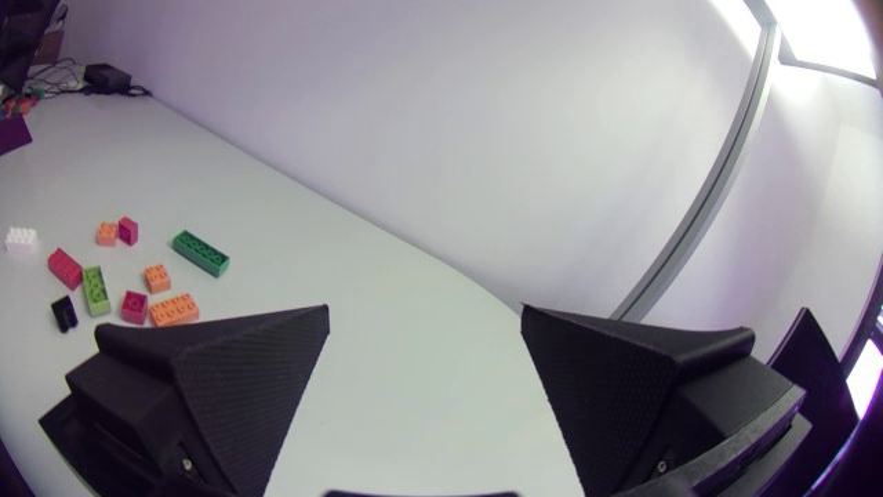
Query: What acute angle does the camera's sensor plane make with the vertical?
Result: 22°
